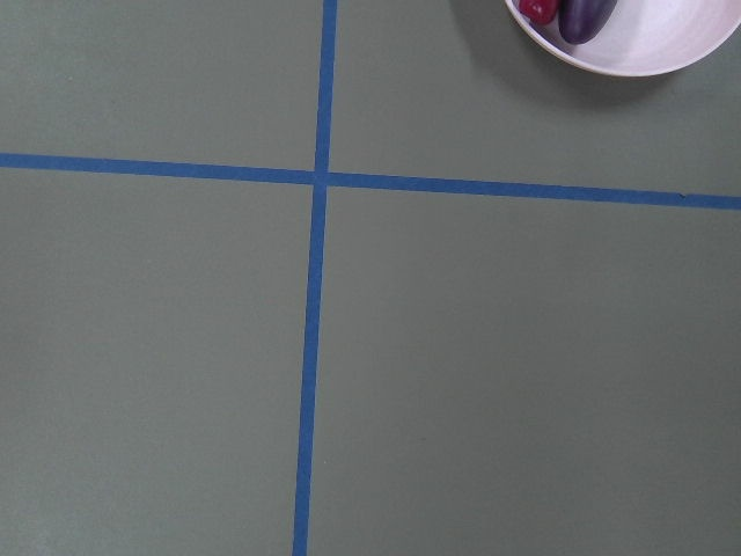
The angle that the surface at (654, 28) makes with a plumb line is 79 degrees.
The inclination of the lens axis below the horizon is 87 degrees.
